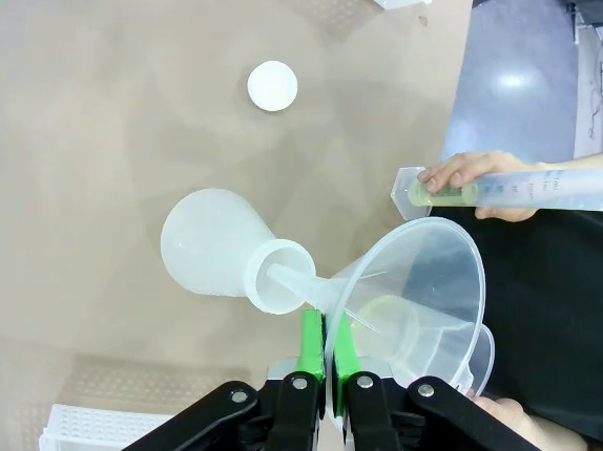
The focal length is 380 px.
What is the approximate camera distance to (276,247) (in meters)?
0.23

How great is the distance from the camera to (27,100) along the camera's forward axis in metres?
0.27

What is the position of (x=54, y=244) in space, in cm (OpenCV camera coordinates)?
(-22.9, 1.6, 30.0)

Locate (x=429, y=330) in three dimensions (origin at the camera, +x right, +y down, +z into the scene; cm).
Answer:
(6.2, 5.1, 17.3)

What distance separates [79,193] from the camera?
1.013 ft

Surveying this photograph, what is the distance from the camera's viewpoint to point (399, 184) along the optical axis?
1.619 ft

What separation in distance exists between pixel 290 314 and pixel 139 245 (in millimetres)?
189

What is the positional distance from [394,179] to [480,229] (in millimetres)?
148

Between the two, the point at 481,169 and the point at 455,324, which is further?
the point at 481,169

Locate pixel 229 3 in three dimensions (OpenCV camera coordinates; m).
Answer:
(-0.078, -0.238, 0.356)

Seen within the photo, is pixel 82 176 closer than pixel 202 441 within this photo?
No

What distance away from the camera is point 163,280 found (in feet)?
1.17

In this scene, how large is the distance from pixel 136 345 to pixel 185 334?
0.177 feet

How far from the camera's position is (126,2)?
0.30 m

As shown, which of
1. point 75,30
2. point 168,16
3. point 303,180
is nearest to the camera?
point 75,30

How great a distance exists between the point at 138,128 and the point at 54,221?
118 mm

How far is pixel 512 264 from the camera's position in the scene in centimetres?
44.2

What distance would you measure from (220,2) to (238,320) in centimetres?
34.4

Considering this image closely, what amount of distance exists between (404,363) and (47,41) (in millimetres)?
391

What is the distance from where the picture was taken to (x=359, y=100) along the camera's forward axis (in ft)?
1.47

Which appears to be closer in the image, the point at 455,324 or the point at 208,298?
the point at 455,324

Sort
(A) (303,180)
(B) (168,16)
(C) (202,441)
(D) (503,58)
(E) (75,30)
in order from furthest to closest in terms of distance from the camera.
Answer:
(D) (503,58), (A) (303,180), (B) (168,16), (E) (75,30), (C) (202,441)

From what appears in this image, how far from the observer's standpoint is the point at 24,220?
28.4 centimetres
